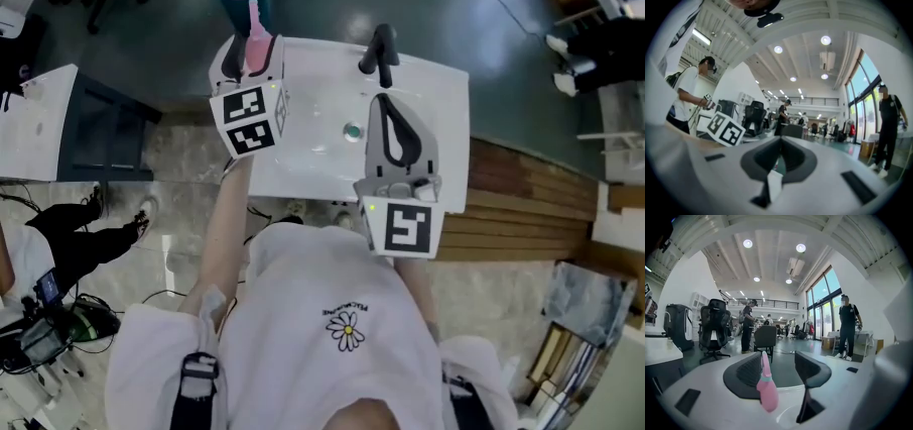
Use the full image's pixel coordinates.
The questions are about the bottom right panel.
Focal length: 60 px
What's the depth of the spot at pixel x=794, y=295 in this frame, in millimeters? ~6197 millimeters
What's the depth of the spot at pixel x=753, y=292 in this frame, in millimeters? ~5938 millimeters
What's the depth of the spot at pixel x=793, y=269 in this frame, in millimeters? ~3638 millimeters
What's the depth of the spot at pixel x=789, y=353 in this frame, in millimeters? ~1770 millimeters
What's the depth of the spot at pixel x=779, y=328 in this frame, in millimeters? ~4885 millimeters
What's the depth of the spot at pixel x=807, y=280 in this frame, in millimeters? ~4140 millimeters
